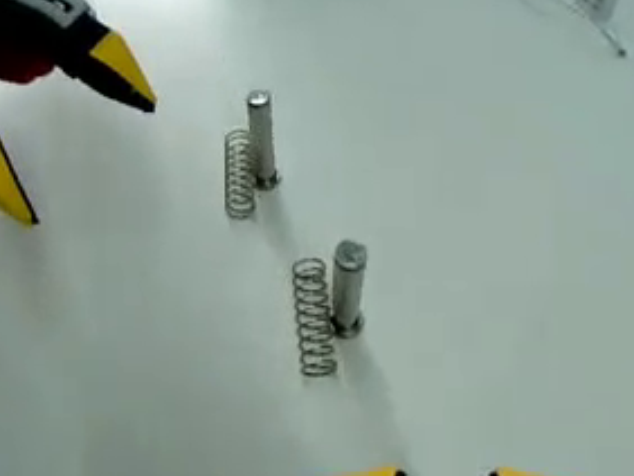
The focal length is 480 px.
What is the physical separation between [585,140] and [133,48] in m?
0.352

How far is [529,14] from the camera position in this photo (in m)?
0.387

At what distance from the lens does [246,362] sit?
8.02 inches

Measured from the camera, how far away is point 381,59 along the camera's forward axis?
32.8 centimetres

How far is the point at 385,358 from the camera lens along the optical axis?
203 millimetres

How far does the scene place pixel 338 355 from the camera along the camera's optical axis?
205mm

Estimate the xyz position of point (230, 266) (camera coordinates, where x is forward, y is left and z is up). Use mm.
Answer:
(231, 43, -13)

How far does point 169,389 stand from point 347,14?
12.34 inches

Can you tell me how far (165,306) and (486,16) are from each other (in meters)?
0.355

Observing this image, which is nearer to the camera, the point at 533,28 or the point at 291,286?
the point at 291,286

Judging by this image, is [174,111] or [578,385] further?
[174,111]

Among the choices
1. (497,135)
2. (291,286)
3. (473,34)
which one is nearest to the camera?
(291,286)

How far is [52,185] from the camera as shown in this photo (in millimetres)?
263

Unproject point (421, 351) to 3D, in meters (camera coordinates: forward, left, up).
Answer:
(0.205, -0.046, -0.051)

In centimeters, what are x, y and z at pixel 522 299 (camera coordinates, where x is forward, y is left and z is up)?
(21.8, -10.1, -3.1)

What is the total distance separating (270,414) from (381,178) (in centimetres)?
14.0

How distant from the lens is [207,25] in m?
0.356

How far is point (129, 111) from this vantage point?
0.297 metres

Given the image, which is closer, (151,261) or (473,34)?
(151,261)

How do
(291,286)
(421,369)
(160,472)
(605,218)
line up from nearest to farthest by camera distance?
(160,472), (421,369), (291,286), (605,218)

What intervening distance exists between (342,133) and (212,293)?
125mm

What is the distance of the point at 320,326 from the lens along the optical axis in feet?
0.698

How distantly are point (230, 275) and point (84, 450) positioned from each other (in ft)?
0.363
